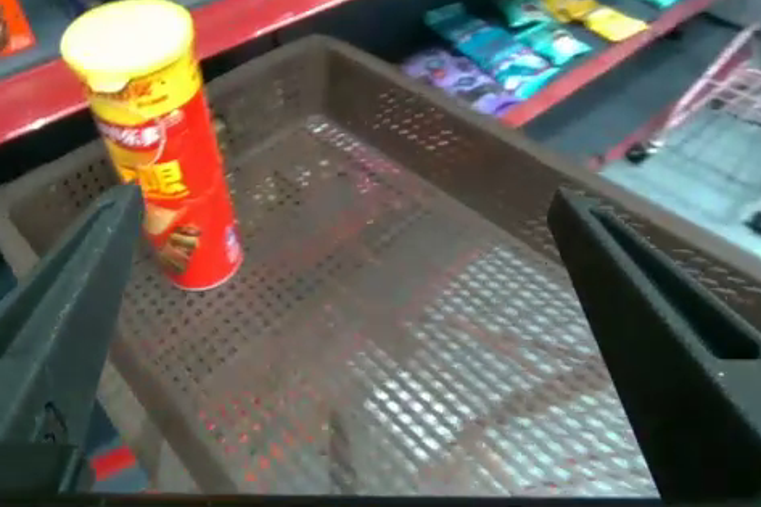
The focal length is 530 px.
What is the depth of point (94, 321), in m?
0.095
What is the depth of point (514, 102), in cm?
101.3
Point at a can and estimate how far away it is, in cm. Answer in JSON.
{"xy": [155, 137], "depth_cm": 32.1}
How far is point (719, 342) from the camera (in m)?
0.080
